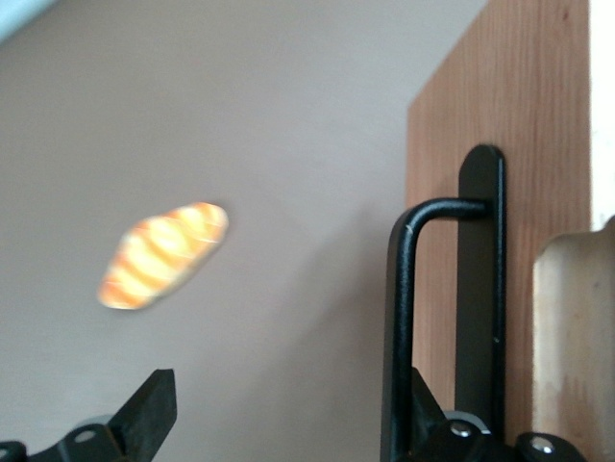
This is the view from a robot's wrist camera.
depth to pixel column 392, row 237: 14.1 cm
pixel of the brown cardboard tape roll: not in view
lens-to-orange bread roll distance: 34.2 cm
